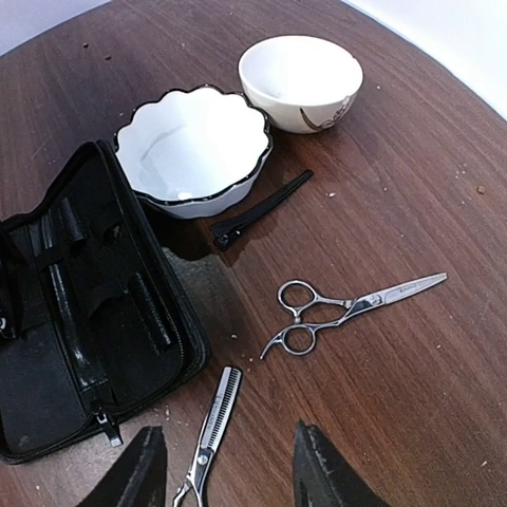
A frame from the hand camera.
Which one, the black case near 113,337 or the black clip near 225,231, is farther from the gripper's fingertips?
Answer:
The black clip.
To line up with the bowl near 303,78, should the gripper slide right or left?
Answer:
Right.
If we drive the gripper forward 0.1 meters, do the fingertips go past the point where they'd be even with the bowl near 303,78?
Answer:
Nope.
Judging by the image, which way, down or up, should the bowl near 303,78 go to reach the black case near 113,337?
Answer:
Down.
